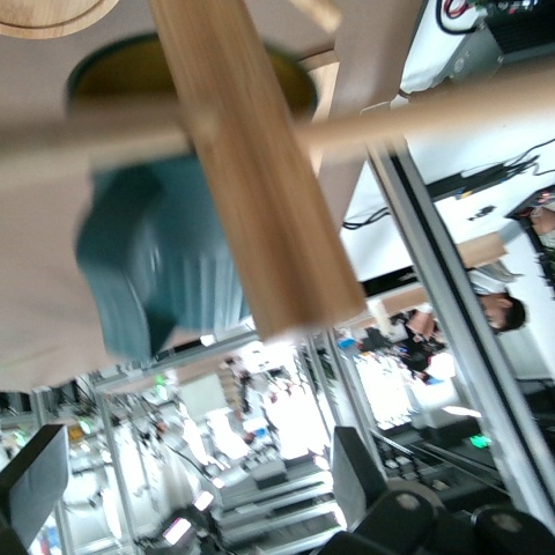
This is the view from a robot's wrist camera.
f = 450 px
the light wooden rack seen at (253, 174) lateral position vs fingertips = 17 millimeters right
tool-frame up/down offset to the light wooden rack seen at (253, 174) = 95 millimeters up
